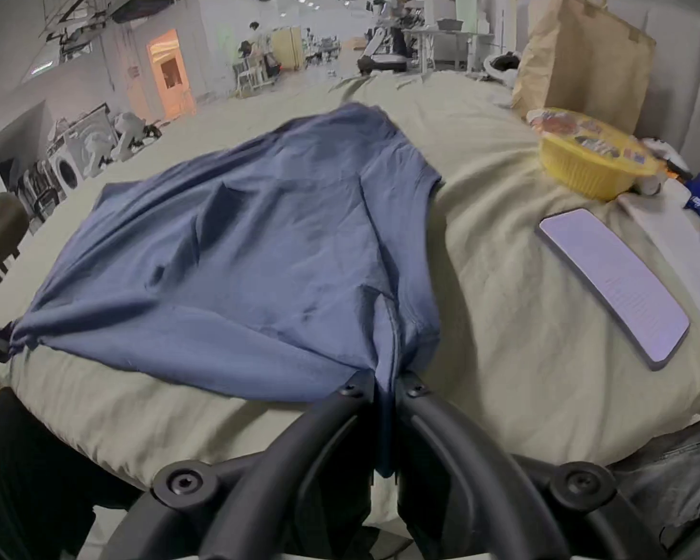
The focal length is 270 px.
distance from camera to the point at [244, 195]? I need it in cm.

28.2

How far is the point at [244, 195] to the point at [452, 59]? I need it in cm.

569.9

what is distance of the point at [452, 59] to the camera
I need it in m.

3.757

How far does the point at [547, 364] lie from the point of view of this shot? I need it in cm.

12.6

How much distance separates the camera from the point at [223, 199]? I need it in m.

0.266

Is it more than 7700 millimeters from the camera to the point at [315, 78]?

No.

